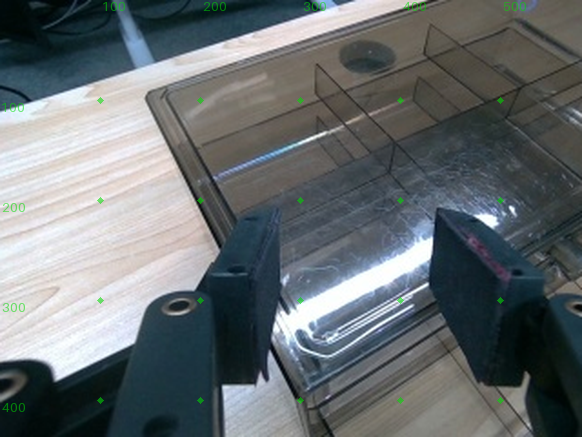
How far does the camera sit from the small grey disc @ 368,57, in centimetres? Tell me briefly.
Close to 20.4 cm.
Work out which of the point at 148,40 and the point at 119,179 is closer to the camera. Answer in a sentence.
That would be the point at 119,179.
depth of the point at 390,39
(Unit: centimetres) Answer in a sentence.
I'd estimate 20.2 cm.
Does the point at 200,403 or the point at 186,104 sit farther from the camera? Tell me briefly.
The point at 186,104, I'd say.
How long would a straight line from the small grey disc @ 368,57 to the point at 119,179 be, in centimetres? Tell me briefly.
roughly 17.9 cm
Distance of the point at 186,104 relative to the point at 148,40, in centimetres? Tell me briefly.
Around 153.1 cm.
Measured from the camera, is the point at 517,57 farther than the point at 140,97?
nope
